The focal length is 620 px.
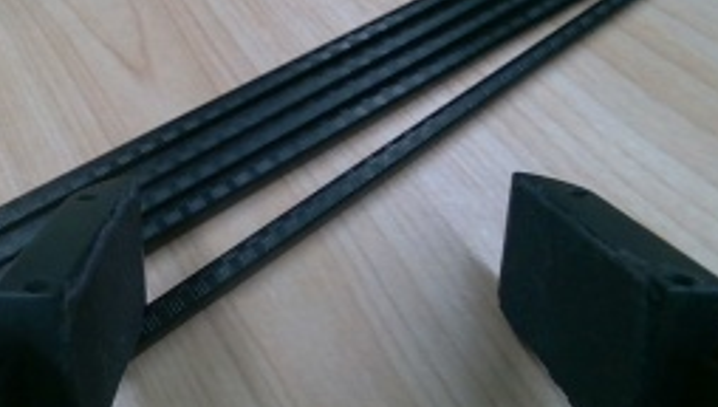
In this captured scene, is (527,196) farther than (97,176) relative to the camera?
No

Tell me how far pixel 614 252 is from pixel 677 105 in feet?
0.240

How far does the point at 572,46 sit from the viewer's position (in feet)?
0.457

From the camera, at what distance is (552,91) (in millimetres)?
133

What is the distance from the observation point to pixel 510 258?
0.315 feet

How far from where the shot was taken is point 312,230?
0.377ft

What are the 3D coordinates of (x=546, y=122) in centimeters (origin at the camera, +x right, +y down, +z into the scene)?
(3.7, -1.6, 12.9)

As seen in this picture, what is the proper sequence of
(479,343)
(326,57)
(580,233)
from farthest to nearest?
(326,57) → (479,343) → (580,233)

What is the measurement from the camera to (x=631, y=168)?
0.125 metres

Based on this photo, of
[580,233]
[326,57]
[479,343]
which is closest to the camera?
[580,233]

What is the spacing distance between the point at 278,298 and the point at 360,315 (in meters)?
0.015

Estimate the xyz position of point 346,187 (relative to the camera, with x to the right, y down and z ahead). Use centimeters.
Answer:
(-0.3, -0.3, 11.8)

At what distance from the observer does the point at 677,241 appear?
118 millimetres

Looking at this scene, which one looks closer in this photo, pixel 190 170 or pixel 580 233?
pixel 580 233

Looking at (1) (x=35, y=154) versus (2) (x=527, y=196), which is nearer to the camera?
(2) (x=527, y=196)

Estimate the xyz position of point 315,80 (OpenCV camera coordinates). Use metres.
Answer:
(-0.009, -0.026, 0.127)

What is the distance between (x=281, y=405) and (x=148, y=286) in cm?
3.2

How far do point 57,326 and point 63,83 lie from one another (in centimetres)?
8.6

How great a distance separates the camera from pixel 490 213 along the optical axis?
0.119 m

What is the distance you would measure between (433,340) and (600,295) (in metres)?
0.037

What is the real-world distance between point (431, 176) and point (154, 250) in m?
0.055

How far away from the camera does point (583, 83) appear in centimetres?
13.5

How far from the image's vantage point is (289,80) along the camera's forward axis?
127 mm
